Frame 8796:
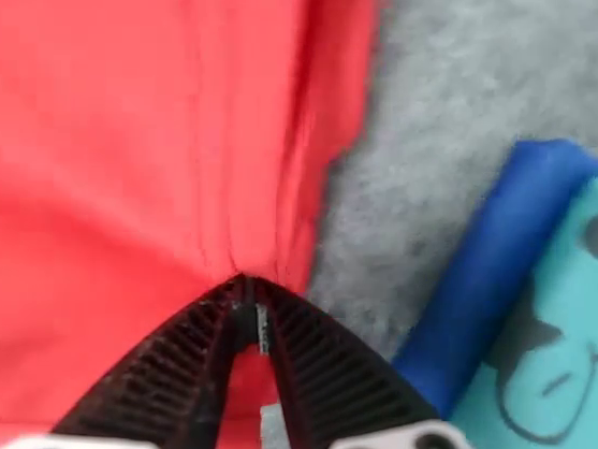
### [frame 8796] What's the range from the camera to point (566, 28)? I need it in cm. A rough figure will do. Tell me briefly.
It's roughly 11 cm from the lens.

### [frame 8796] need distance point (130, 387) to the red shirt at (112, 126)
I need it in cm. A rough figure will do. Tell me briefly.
About 6 cm.

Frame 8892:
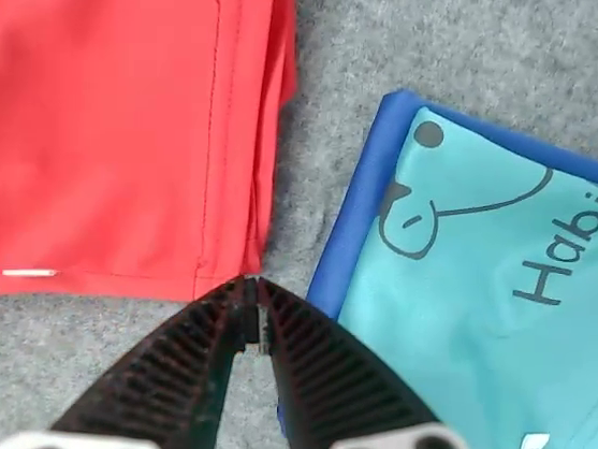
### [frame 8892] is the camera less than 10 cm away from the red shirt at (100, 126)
no

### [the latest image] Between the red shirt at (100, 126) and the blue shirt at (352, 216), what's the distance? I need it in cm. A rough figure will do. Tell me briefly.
10 cm

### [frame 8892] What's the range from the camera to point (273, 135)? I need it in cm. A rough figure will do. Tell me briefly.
I'd estimate 18 cm.

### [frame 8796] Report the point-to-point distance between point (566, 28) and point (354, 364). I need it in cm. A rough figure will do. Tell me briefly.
Approximately 8 cm.

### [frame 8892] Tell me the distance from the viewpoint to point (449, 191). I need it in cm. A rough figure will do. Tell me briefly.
Roughly 19 cm.

